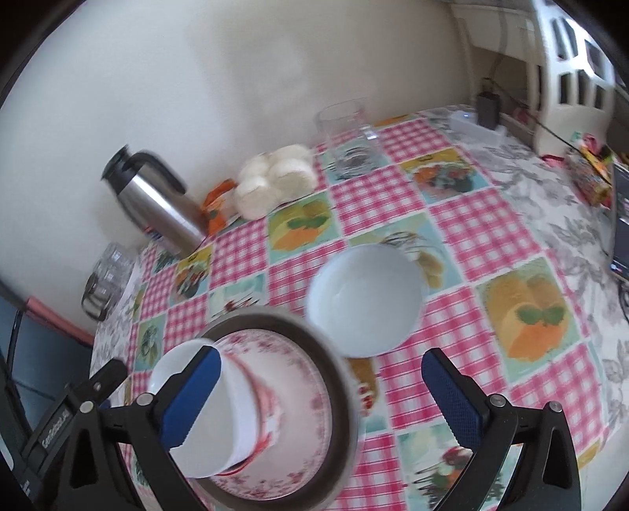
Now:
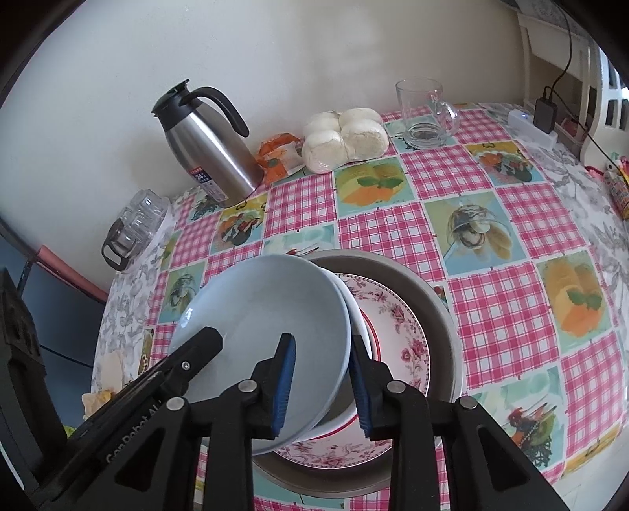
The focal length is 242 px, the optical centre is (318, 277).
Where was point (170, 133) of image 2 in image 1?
[120, 196]
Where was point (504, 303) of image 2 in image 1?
[435, 338]
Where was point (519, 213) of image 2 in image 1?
[455, 231]
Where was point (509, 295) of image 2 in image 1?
[441, 328]
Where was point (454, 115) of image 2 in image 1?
[371, 138]
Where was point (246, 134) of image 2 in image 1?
[183, 191]
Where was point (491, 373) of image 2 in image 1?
[419, 413]
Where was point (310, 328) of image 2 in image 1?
hidden
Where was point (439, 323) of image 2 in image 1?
[338, 375]
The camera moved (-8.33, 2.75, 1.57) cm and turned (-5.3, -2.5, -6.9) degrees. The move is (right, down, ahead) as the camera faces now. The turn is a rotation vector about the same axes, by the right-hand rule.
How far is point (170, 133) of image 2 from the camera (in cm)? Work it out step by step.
In image 1: (120, 196)
Lens distortion: too large to triangulate
Depth ≈ 31.8 cm
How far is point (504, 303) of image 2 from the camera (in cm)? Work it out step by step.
In image 1: (435, 338)
Lens distortion: too large to triangulate
Depth ≈ 20.8 cm
